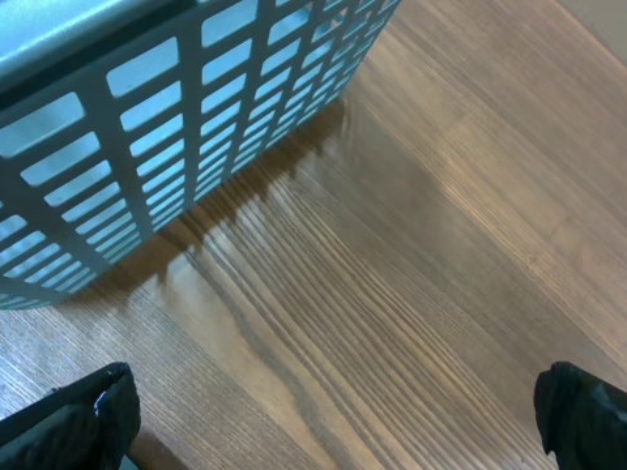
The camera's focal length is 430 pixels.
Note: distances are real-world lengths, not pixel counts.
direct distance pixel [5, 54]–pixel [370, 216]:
32.7 centimeters.
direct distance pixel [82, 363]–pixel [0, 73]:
26.7 centimeters.
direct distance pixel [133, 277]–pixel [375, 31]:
26.1 centimeters.
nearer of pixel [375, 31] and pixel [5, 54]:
Pixel [5, 54].
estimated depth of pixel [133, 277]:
34.4 centimeters.
